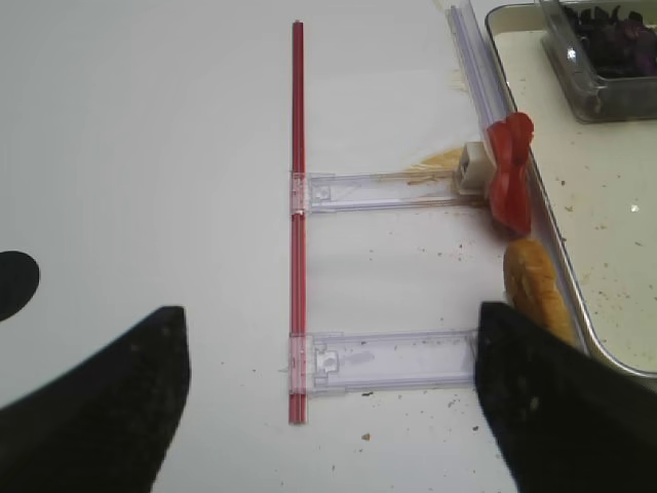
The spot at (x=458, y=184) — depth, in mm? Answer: 396 mm
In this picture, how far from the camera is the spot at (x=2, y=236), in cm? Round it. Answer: 40 cm
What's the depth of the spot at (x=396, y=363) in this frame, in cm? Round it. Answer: 33 cm
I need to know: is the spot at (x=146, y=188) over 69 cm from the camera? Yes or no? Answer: no
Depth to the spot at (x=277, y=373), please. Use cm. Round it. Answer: 33 cm
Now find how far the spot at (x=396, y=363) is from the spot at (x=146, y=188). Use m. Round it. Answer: 0.25 m
